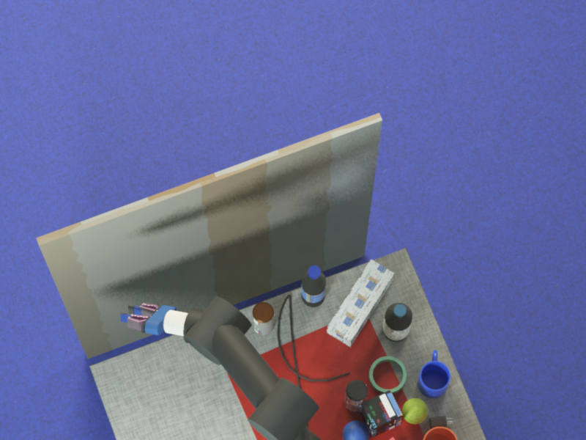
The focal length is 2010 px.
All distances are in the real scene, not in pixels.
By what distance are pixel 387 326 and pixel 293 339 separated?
254 millimetres

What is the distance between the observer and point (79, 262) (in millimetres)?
4976

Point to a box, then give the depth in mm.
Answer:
(381, 413), 4853 mm

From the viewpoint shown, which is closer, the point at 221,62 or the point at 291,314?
the point at 291,314

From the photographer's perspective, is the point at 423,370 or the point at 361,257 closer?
the point at 423,370

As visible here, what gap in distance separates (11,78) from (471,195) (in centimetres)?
144.0

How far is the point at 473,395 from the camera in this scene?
5.853m

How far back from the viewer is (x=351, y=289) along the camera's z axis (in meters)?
4.999

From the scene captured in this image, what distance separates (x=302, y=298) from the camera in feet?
16.495

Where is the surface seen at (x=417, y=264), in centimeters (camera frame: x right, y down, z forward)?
(37.0, 13.1, 596.7)

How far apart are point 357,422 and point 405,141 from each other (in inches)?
54.47

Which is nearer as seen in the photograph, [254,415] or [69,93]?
[254,415]

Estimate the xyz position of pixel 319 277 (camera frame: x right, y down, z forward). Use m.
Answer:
(0.063, 0.139, 4.862)

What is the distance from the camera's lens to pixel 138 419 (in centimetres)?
497.1

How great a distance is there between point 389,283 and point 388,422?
37.4 centimetres

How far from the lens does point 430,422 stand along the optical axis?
494.1 centimetres

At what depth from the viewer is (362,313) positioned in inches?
196.11

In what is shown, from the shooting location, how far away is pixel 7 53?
6.157m
